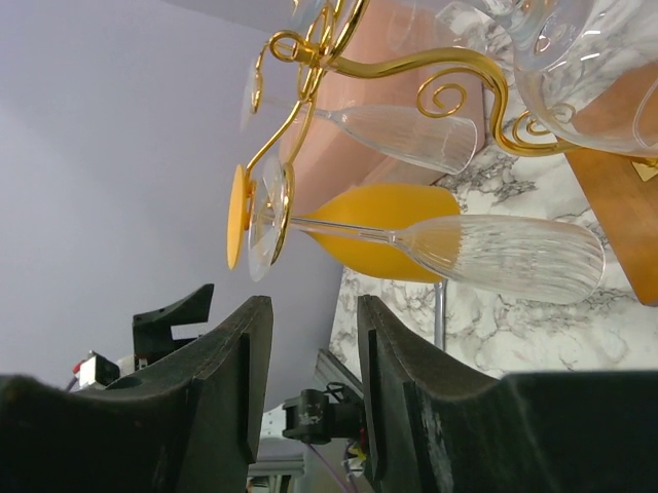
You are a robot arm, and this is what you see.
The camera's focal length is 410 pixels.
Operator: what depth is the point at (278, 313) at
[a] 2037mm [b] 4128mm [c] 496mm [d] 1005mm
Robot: d
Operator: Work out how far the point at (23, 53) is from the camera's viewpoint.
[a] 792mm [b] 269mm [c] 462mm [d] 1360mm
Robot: a
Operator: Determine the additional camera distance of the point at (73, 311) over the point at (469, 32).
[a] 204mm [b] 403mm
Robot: a
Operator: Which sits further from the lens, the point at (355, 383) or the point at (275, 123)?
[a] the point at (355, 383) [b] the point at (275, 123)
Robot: b
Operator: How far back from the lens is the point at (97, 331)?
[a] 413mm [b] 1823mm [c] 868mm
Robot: c
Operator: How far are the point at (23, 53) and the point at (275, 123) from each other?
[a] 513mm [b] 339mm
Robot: a
